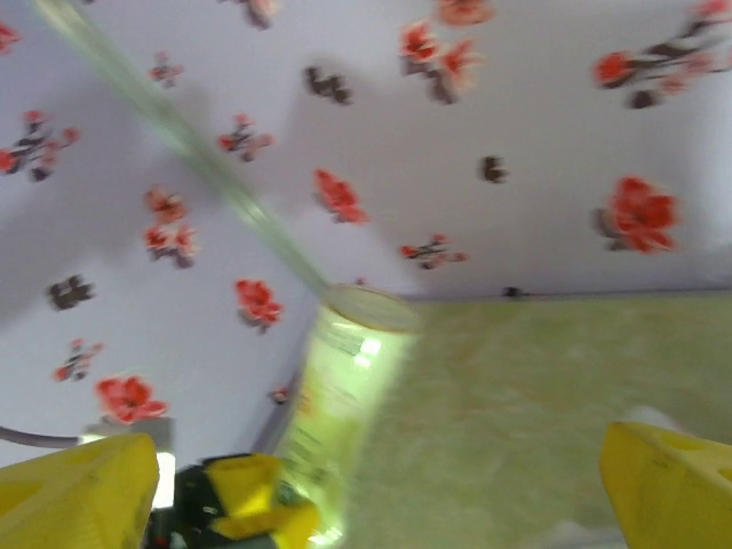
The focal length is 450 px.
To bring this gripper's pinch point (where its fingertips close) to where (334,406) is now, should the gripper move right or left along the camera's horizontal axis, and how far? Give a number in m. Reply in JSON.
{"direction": "left", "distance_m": 0.022}

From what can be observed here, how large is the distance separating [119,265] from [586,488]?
2.292ft

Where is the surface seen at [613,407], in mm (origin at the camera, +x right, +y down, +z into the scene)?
(273, 148, 493)

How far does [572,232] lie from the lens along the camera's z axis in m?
0.57

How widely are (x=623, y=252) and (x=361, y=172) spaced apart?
0.36 meters

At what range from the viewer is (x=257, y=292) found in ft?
2.82

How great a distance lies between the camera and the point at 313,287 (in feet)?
3.10

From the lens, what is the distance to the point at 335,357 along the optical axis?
0.26m

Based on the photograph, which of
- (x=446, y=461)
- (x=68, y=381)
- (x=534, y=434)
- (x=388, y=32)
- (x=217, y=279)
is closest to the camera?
(x=388, y=32)

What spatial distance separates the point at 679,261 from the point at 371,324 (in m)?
0.47

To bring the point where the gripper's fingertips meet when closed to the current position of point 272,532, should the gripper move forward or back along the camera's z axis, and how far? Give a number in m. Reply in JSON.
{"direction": "forward", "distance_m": 0.169}

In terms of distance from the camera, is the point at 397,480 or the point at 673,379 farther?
the point at 397,480

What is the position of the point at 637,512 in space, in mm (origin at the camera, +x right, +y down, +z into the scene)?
(50, 44, 82)

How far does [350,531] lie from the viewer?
578mm

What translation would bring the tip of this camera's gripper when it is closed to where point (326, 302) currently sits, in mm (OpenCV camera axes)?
(-27, -20, 175)

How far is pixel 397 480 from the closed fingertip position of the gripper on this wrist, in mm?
550

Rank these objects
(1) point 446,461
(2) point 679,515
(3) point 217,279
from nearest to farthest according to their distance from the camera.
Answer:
(2) point 679,515, (1) point 446,461, (3) point 217,279

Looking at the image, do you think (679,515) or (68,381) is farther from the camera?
(68,381)

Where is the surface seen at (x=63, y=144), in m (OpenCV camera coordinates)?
(-0.447, -0.191, 0.644)

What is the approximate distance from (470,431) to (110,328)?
552 mm

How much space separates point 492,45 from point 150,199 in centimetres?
57.1

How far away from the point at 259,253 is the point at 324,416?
638 mm

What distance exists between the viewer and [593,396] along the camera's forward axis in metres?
0.52

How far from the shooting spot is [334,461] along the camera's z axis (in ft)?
0.90

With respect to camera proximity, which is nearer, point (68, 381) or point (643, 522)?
point (643, 522)

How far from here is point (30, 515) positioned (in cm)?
6.2

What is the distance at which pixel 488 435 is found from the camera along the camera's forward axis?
0.56 metres
